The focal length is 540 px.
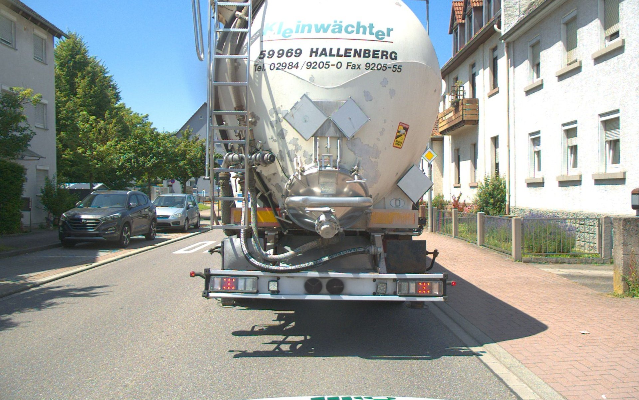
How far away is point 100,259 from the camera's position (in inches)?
523

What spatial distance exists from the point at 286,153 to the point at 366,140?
0.79m

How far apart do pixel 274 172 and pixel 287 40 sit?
123cm

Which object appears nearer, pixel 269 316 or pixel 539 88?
pixel 269 316

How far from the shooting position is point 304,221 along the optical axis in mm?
5629

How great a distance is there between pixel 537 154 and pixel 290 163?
48.9ft

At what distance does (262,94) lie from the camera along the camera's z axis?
17.4ft

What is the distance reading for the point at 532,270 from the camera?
10.2 m

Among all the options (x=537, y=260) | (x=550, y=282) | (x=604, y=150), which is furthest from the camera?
(x=604, y=150)

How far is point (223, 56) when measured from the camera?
17.8ft

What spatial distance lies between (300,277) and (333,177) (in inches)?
38.1

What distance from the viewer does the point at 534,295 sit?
7911 millimetres

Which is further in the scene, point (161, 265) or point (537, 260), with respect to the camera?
point (161, 265)

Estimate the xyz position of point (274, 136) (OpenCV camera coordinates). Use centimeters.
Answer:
(-50, -56, 530)

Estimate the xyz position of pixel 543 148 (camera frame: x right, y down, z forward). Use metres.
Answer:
(6.96, -1.47, 17.11)

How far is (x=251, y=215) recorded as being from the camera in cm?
551

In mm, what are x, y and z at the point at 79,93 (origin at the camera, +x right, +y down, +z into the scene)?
(-18838, -7553, 41205)

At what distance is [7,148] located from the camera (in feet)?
45.6

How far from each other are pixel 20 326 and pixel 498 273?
7.85 meters

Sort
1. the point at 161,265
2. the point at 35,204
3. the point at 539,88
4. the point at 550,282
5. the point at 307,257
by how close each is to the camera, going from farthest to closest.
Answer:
the point at 35,204 → the point at 539,88 → the point at 161,265 → the point at 550,282 → the point at 307,257

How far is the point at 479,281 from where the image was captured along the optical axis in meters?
9.28

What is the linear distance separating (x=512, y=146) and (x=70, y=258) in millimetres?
14958

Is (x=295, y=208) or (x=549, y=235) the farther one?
(x=549, y=235)
